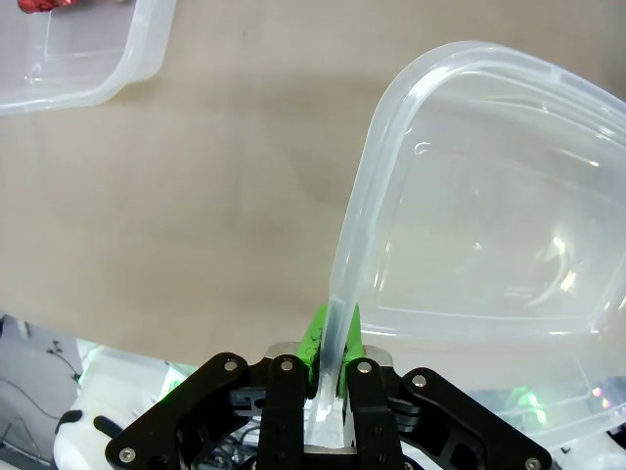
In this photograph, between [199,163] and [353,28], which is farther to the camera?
[199,163]

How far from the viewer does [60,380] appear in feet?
4.970

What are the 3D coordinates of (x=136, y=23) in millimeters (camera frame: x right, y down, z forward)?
(-153, -189, 241)

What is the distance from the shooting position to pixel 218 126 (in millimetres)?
280

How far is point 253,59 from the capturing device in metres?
0.261

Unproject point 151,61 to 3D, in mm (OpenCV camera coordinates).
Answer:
(-138, -153, 255)

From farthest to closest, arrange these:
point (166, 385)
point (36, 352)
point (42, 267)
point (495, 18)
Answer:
point (36, 352), point (166, 385), point (42, 267), point (495, 18)

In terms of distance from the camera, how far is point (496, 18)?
0.813 ft

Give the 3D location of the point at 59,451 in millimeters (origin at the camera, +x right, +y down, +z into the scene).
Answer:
(-321, 268, 306)

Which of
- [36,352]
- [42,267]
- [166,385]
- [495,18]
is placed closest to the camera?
[495,18]

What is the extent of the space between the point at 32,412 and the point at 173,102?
8.366 ft

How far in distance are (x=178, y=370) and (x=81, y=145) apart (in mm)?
398

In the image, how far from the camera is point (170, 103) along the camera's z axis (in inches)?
10.63

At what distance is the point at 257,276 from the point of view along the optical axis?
1.085 feet

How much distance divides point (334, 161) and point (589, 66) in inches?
11.84

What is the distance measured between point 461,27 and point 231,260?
298mm

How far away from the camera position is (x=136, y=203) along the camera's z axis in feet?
0.985

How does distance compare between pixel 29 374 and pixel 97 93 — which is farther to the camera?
pixel 29 374

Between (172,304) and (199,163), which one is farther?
(172,304)

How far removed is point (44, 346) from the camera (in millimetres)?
1429

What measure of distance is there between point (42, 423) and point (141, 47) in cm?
260.3

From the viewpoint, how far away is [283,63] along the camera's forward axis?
26.3 cm

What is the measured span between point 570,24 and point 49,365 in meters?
2.294
